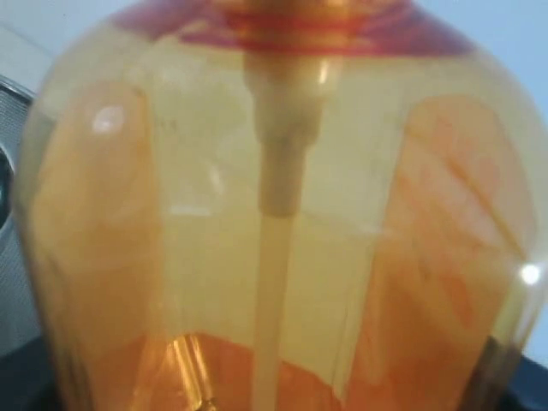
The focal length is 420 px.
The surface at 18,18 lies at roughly 43.9 centimetres from the camera.
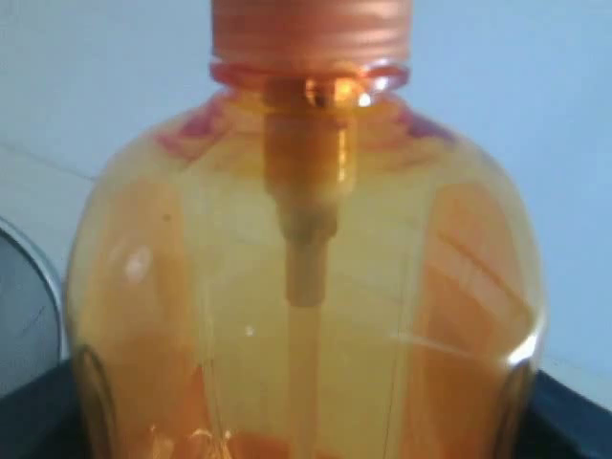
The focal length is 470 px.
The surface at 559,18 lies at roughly 36.1 centimetres from the camera.
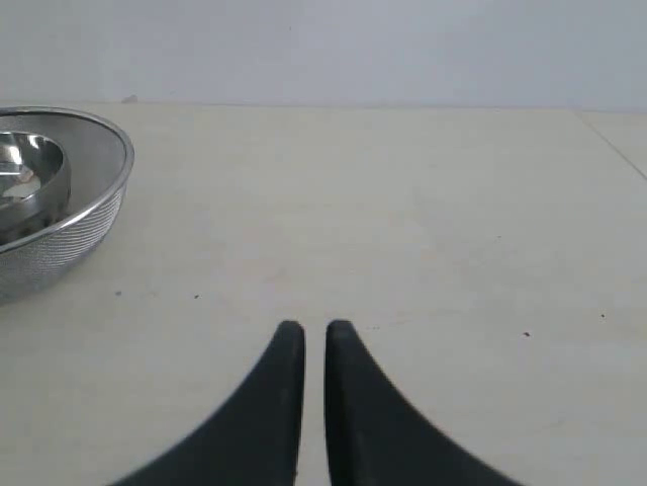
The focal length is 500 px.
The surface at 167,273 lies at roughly 40.1 centimetres from the camera.
